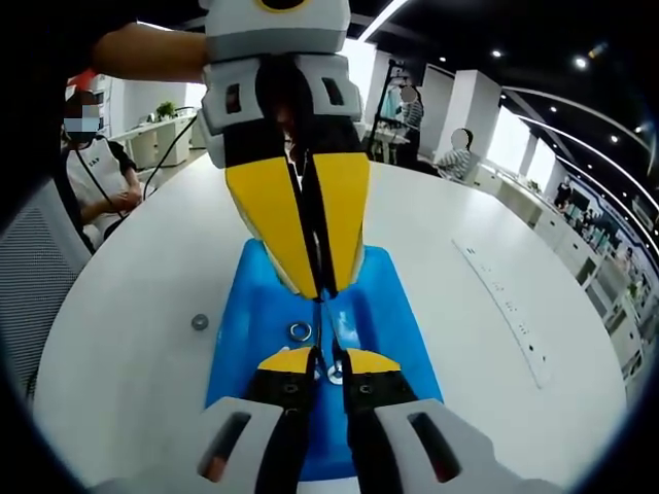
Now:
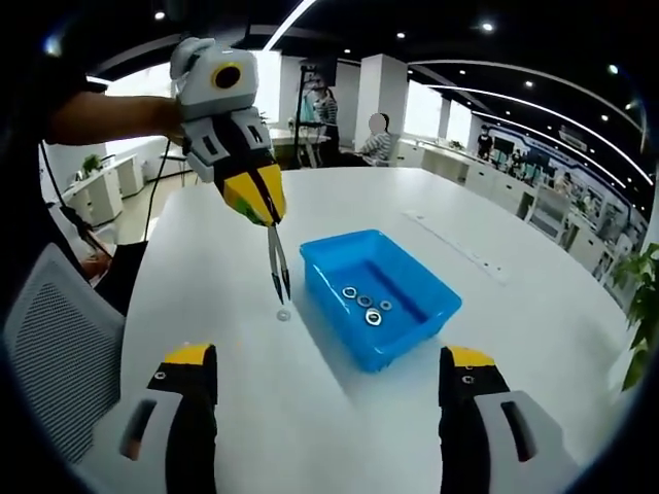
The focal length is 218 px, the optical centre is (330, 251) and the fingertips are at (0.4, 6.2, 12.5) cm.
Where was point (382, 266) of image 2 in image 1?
[373, 304]
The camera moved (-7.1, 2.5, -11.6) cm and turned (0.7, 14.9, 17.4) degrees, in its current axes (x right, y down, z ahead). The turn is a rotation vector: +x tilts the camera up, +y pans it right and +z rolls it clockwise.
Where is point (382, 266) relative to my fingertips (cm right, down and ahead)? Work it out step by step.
Match in image 1: (373, 304)
Lens distortion: small
With the camera's turn undone = (373, 304) rotated by (-0.7, -14.9, -17.4) degrees = (331, 299)
Parallax in x = 331 − 382 = -51 px
Pixels from centre = 331 − 330 = 1 px
Depth = (focal length × move right − pixels from centre × move ahead) ÷ parallax = (218 × (-7.1) − 1 × (-11.6)) ÷ (-51) = (-1547.8 − (-11.6)) ÷ (-51) = -1536.2 ÷ (-51) = 30.1 cm
Right of the camera ≈ 7.4 cm
Down from the camera ≈ 2.1 cm
From the fingertips = (right, down, depth) − fingertips = (7.4, 2.1, 30.1) − (0.4, 6.2, 12.5) = (7.0, -4.1, 17.6) cm
Between the fingers? no
